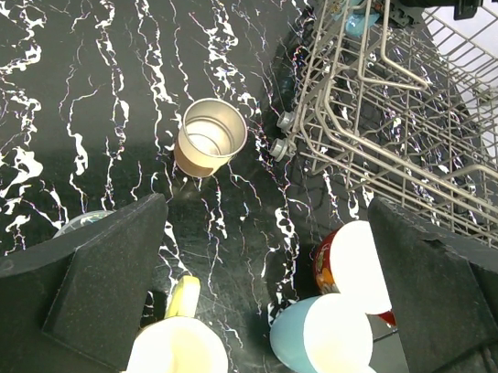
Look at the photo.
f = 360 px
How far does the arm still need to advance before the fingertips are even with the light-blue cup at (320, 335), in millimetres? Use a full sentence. Only counting the approach direction, the light-blue cup at (320, 335) is forward of the fingertip plane by 17 millimetres.
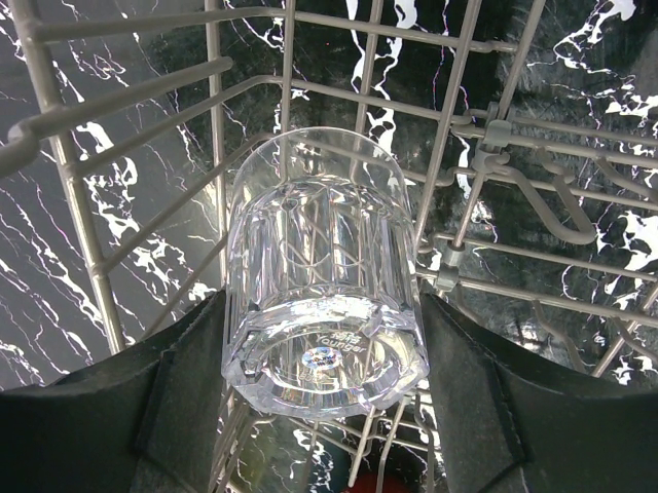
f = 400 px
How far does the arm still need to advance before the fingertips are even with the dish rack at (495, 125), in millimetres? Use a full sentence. Only counting the approach direction, the dish rack at (495, 125) is forward of the fingertip plane by 77 millimetres.
